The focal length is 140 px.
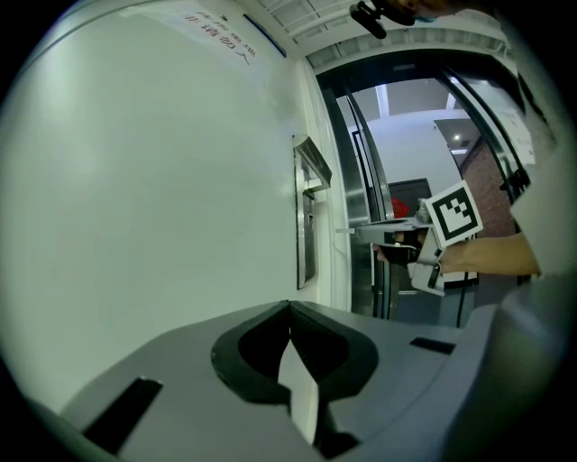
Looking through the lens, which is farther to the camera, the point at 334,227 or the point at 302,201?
the point at 334,227

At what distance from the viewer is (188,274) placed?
0.10 m

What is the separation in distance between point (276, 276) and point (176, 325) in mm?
133

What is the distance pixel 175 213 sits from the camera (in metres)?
0.09

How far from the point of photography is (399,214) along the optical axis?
93.82 inches

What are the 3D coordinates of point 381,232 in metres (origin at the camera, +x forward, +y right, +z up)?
(0.188, 0.147, -0.001)

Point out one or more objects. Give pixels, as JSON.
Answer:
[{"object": "key", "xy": [346, 231]}]

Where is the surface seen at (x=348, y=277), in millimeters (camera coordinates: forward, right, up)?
(337, 163, -123)

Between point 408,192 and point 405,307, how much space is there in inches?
89.95

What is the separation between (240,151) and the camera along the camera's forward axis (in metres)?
0.15

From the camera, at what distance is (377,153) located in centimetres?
57.0

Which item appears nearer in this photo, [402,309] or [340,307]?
[340,307]

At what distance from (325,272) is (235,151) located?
0.28 m

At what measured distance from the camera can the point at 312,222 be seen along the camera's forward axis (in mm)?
273

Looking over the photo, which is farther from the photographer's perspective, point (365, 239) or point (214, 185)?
point (365, 239)

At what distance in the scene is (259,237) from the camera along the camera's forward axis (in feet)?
0.56

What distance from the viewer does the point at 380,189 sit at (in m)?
0.54

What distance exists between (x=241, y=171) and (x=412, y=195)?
3485 mm
